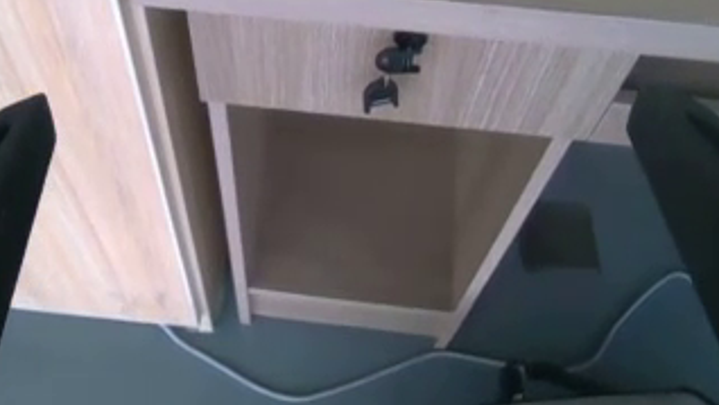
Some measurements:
- Depth of the spot at pixel (62,193) from the viewer? Answer in a sentence.
- From where the picture was taken, the spot at pixel (62,193) is about 678 mm away.
- From the camera's point of view, which is nearer: the spot at pixel (107,78) or the spot at pixel (550,139)? Answer in a sentence.
- Between the spot at pixel (107,78) and the spot at pixel (550,139), the one more in the foreground is the spot at pixel (107,78).
- How far back from the lens is the spot at pixel (557,150)? Answer in a sentence.
- From the lens, the spot at pixel (557,150) is about 628 mm away.
- which one closer to camera, the spot at pixel (523,351) or the spot at pixel (530,59)? Answer in a sentence.
- In this photo, of the spot at pixel (523,351) and the spot at pixel (530,59), the one closer to the camera is the spot at pixel (530,59).
